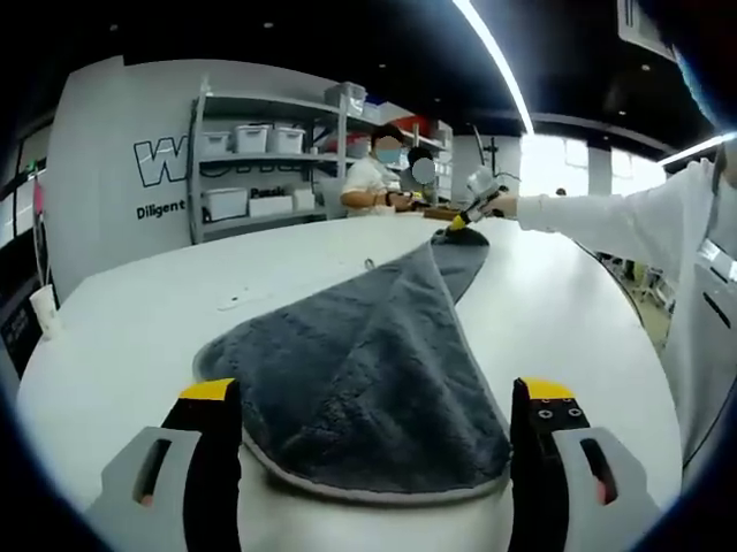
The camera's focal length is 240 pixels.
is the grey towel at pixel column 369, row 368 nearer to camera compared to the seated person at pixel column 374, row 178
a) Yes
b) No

a

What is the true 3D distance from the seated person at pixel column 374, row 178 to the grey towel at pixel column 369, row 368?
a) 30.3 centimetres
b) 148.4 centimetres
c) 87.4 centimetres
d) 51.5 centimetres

b

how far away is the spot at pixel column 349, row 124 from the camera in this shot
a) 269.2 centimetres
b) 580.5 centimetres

a

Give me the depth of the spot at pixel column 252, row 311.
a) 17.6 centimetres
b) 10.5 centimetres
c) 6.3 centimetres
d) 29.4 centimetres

d

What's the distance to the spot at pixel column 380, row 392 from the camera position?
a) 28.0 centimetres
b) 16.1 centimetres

b

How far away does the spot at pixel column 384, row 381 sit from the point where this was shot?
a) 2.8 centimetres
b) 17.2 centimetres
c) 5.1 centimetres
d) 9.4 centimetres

b

